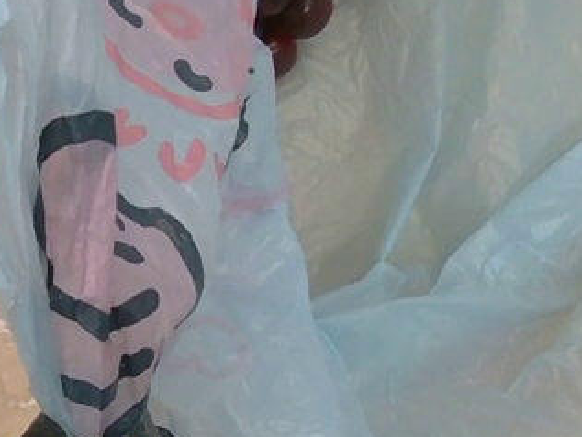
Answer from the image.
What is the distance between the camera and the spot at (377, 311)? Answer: ~28.9cm.
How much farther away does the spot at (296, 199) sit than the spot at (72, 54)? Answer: ~17.9cm.
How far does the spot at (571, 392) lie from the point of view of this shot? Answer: ~29.4cm.
